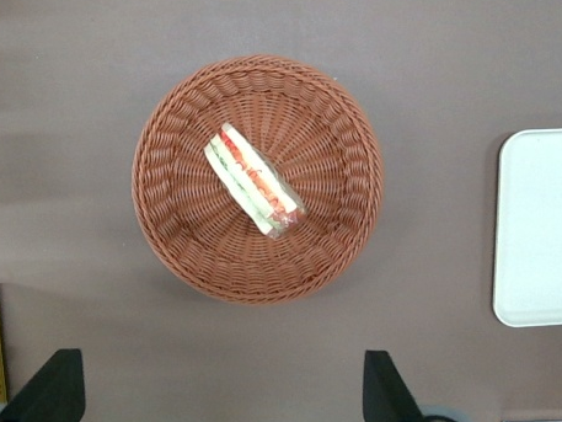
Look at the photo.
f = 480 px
Operator: I need to point straight at the sandwich near (255, 179). How much left/right, how much up/down? A rough figure will do.
Robot: right: 1 centimetre, up: 2 centimetres
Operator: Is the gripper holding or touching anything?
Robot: No, the gripper fingers are open and nothing is between them.
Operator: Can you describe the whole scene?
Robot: The camera looks down at a plain grey surface with a round brown woven basket and a sandwich. Part of a white, tray-like object with rounded corners shows at the right edge, and a bit of something yellow shows at the left edge. Two dark gripper fingers reach in from the bottom.
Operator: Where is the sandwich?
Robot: The sandwich is lying in the round woven basket.
